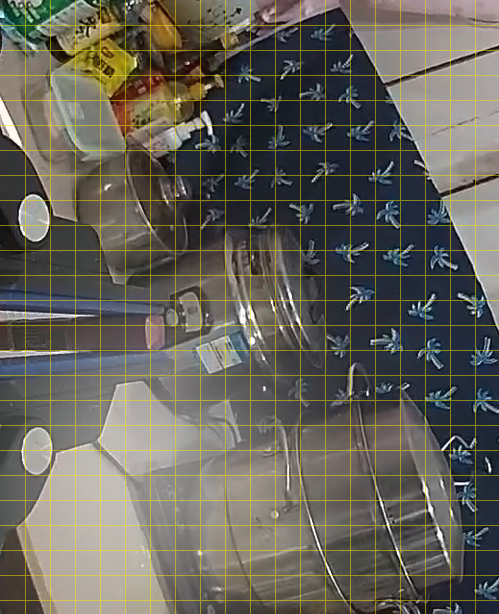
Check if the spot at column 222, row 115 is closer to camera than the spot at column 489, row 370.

nope

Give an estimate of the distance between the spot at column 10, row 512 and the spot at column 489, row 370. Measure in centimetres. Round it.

roughly 100 cm

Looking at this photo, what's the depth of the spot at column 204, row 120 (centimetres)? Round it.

roughly 115 cm

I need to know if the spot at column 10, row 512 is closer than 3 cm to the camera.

nope

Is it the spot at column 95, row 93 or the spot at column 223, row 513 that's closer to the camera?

the spot at column 223, row 513

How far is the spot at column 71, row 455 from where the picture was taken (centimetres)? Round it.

roughly 64 cm

